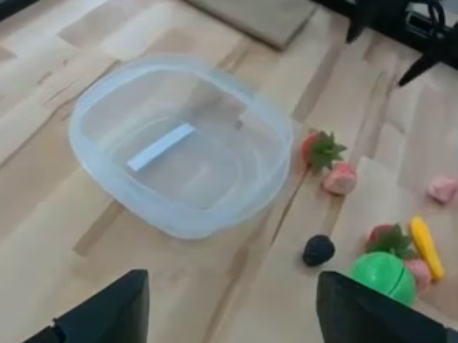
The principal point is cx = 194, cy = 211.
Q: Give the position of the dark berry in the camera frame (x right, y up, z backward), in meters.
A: (0.102, -0.028, -0.360)
